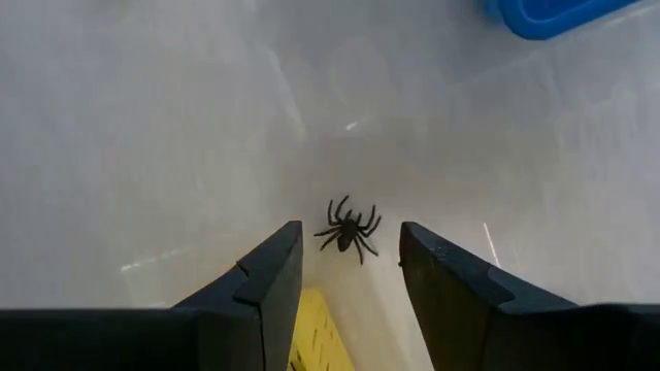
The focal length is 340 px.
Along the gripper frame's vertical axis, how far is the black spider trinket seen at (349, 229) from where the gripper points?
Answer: 2.3 cm down.
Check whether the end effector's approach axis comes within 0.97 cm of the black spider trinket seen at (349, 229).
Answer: No.
